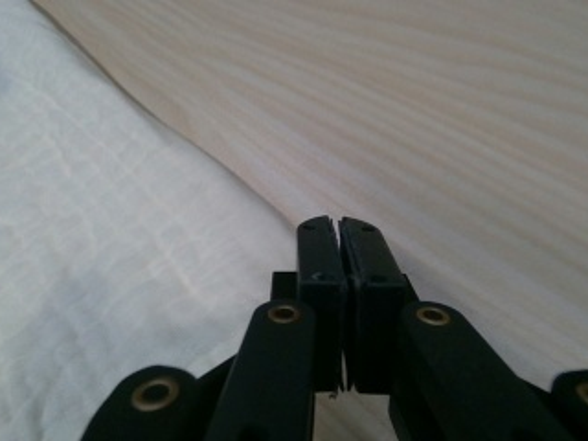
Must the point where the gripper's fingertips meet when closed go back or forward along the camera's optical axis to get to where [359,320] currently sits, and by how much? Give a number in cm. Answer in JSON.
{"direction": "back", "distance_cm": 3.8}

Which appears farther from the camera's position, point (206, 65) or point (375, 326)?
point (206, 65)

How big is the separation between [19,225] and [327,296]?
0.123 metres

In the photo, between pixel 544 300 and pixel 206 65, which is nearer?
pixel 544 300

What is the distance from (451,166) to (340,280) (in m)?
0.079

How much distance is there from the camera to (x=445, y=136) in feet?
0.462

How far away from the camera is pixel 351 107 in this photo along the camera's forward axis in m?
0.152

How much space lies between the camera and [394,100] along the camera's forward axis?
15.2 cm

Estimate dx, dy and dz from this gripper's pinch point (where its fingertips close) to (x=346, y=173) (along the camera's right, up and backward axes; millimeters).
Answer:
(9, 23, -25)

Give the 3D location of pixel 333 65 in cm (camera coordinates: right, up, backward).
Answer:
(1.6, 6.4, -16.4)

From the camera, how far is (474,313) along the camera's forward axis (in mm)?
111

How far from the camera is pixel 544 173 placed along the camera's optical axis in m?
0.130

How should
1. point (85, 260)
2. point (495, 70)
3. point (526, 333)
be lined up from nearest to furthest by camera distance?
point (526, 333), point (85, 260), point (495, 70)

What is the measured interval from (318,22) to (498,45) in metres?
0.076

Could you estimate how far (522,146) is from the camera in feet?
0.445

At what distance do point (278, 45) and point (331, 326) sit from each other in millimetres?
138

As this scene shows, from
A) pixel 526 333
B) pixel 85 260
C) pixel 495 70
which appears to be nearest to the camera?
pixel 526 333

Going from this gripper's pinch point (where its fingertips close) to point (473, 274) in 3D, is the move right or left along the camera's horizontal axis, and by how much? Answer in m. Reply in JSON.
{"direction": "right", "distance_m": 0.043}

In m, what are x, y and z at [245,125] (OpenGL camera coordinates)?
(-0.019, 0.036, -0.153)

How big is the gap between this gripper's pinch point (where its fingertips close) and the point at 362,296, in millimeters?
40

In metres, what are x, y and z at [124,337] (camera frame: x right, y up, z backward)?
(-0.050, -0.034, -0.117)

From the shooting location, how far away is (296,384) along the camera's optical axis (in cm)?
5.4

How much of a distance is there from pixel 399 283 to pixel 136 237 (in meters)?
0.094

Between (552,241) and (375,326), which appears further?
(552,241)

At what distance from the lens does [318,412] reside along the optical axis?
0.322 ft

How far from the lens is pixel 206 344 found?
111 mm

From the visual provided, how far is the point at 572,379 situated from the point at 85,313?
0.404 ft
